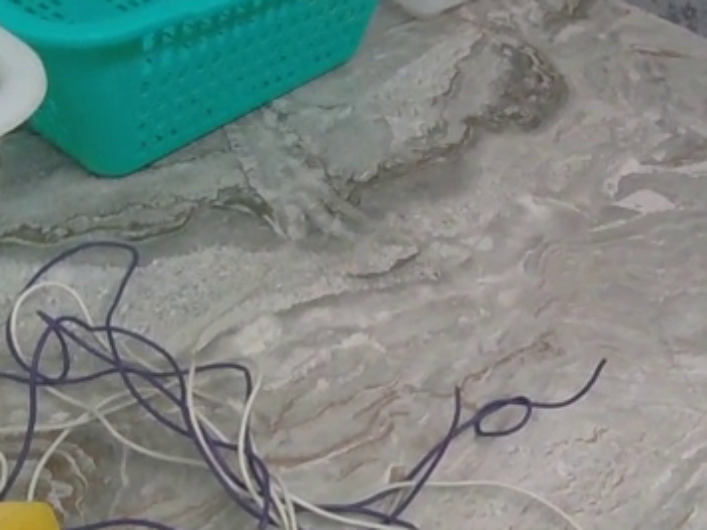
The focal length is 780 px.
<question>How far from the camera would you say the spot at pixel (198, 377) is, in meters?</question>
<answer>0.328 meters.</answer>
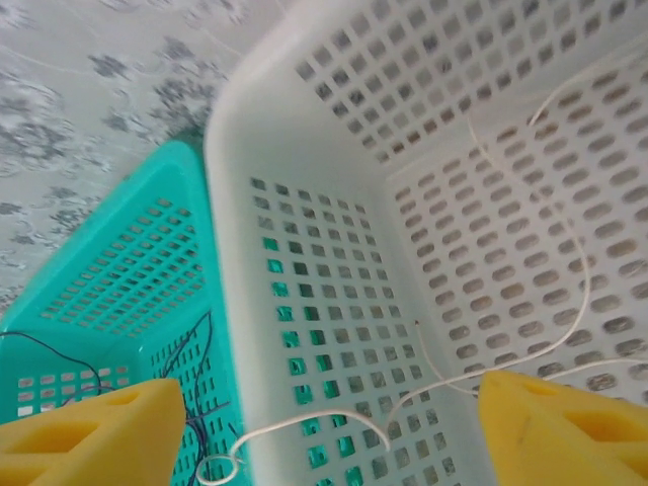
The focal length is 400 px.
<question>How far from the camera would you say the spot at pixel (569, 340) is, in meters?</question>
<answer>0.174 meters.</answer>
